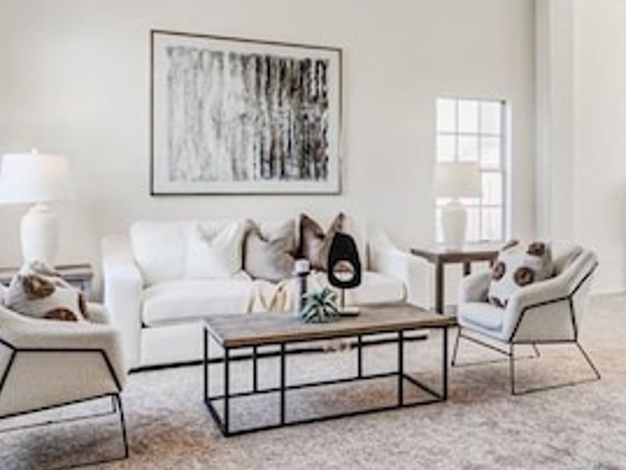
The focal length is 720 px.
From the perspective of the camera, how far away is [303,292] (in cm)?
425

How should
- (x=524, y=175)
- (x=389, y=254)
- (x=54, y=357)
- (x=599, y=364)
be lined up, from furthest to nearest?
(x=524, y=175) > (x=389, y=254) > (x=599, y=364) > (x=54, y=357)

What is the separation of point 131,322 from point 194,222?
111 cm

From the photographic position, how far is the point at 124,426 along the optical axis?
3423 millimetres

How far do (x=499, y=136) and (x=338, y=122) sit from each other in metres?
1.75

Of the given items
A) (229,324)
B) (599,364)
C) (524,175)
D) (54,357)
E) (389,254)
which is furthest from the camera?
(524,175)

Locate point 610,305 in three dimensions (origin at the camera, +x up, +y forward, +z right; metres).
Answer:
(-0.66, 6.38, 2.77)

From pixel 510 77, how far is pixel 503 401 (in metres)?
3.72

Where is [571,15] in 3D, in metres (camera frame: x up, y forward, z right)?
(2.12, 6.46, 2.49)

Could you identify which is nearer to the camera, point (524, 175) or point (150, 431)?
point (150, 431)

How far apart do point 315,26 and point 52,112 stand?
6.80 ft

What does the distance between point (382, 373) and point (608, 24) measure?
4796 millimetres

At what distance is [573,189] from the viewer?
686 cm

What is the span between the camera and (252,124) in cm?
562

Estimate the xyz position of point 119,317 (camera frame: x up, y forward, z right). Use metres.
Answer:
(-0.46, 4.45, -1.10)

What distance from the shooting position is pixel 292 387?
4071 millimetres

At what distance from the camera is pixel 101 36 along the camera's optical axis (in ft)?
17.2

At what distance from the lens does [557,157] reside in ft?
21.0

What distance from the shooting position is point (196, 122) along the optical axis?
18.0 feet

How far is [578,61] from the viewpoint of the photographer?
6860 mm

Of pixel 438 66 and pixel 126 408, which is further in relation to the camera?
pixel 438 66

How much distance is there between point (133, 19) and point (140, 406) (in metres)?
2.81
